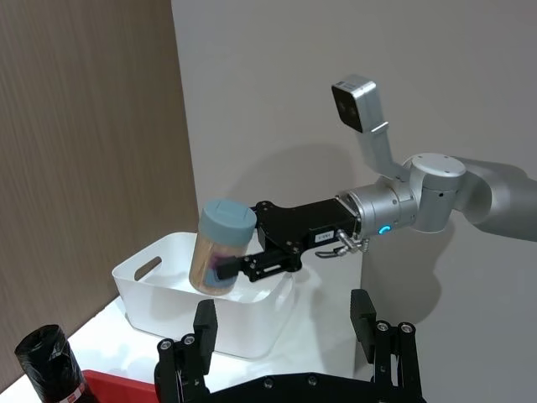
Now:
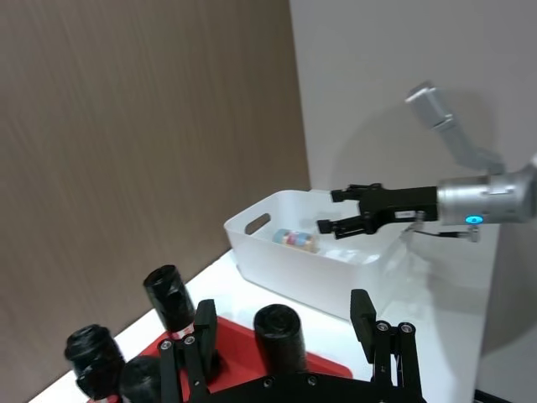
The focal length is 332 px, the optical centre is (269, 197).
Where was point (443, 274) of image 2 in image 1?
[322, 303]
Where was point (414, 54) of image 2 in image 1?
[291, 110]
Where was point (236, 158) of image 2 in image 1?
[123, 200]
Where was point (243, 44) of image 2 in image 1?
[133, 87]
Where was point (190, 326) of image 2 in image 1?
[76, 391]
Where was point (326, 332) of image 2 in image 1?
[223, 373]
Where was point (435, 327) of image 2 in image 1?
[318, 352]
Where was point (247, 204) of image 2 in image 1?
[135, 247]
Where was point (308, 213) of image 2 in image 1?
hidden
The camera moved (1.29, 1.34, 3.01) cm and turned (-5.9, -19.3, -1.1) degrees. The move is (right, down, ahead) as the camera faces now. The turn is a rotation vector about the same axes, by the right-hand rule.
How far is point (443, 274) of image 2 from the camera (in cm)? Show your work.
Match in image 1: (322, 303)
Lens distortion: small
Corrected for the turn = (322, 303) rotated by (5.9, 19.3, 1.1) degrees = (443, 278)
Disparity in y = 278 - 274 = 4 px, too small to triangulate
Depth ≈ 57.4 cm
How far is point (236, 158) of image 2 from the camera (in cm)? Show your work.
Match in image 1: (123, 200)
Lens distortion: small
Corrected for the turn = (123, 200) rotated by (5.9, 19.3, 1.1) degrees = (243, 165)
Disparity in x = 243 - 236 = 7 px, too small to triangulate
Depth ≈ 73.4 cm
